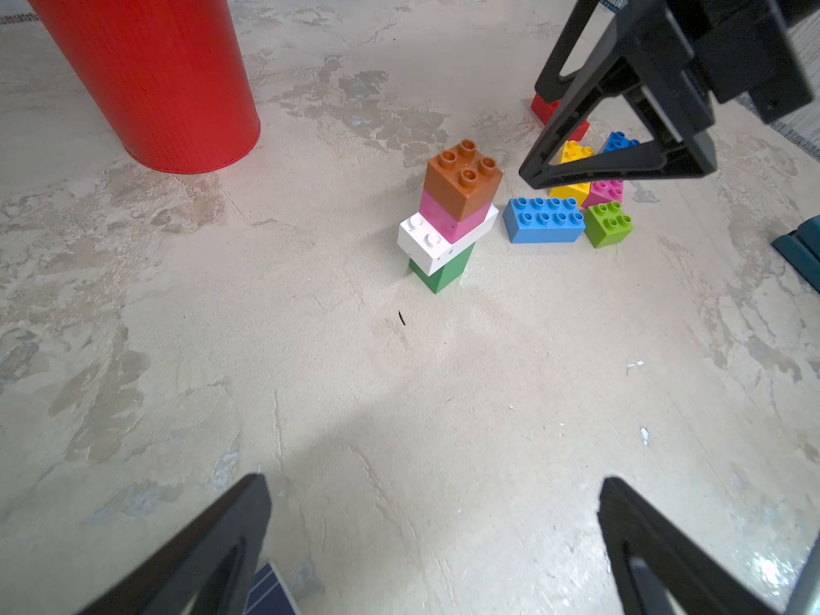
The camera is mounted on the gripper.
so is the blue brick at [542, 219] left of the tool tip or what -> No
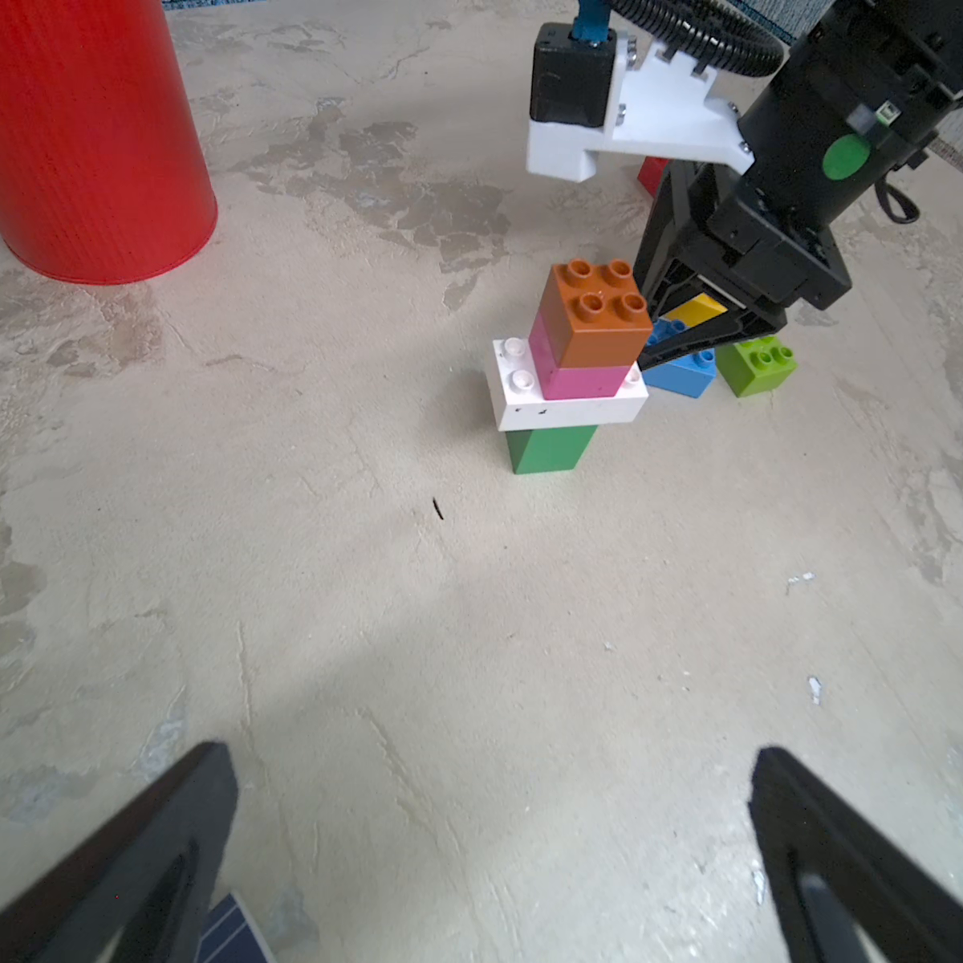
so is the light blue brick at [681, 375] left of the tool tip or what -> No
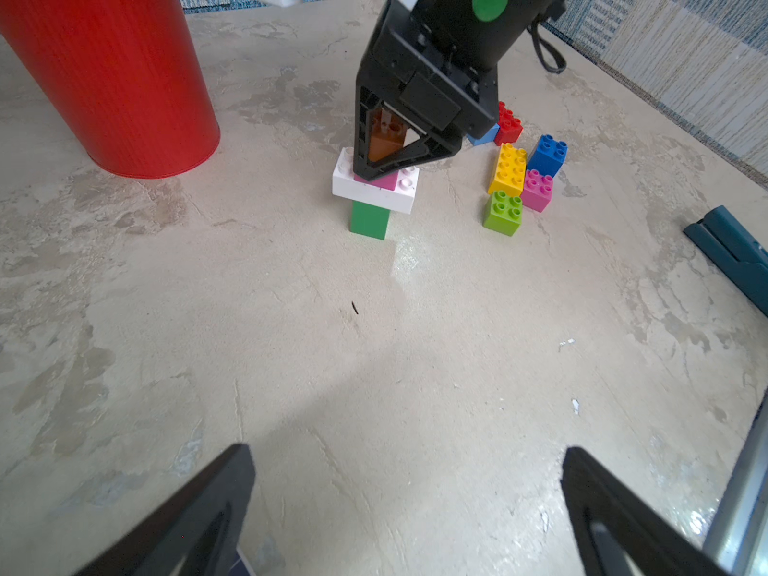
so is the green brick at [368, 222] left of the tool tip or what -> Yes
